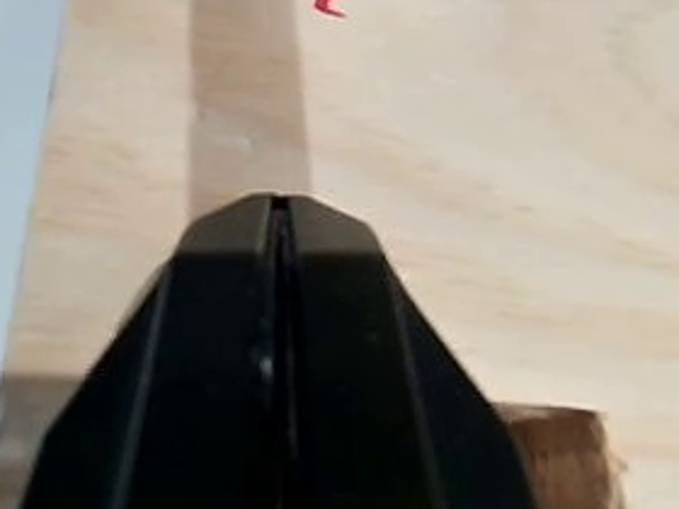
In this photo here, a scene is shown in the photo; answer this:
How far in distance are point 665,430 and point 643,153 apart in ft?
0.164

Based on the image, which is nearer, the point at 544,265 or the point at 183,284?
the point at 183,284

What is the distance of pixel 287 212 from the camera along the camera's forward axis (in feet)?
0.287

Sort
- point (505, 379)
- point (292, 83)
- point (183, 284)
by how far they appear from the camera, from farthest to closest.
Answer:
1. point (292, 83)
2. point (505, 379)
3. point (183, 284)

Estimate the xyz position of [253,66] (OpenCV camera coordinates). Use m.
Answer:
(-0.014, -0.031, 0.120)

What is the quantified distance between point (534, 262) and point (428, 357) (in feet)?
0.154

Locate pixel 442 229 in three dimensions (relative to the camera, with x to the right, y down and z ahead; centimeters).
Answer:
(1.5, -0.4, 11.0)

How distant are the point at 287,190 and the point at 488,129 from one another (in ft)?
0.127

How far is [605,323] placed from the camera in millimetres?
107

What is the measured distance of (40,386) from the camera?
86mm

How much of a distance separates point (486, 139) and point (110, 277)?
65mm

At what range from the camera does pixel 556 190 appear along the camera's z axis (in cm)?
12.0

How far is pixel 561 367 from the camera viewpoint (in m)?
0.102

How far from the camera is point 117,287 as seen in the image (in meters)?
0.093

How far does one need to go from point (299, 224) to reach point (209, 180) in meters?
0.027

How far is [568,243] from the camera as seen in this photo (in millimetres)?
114

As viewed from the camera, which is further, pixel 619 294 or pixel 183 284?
pixel 619 294

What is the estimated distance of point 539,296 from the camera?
107 millimetres

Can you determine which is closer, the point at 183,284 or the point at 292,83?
the point at 183,284

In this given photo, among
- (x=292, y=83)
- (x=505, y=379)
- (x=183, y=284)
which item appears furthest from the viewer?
(x=292, y=83)

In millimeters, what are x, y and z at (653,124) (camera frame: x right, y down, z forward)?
(55, -23, 134)

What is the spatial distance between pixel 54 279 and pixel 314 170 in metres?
0.040

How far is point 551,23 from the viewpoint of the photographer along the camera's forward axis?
144mm
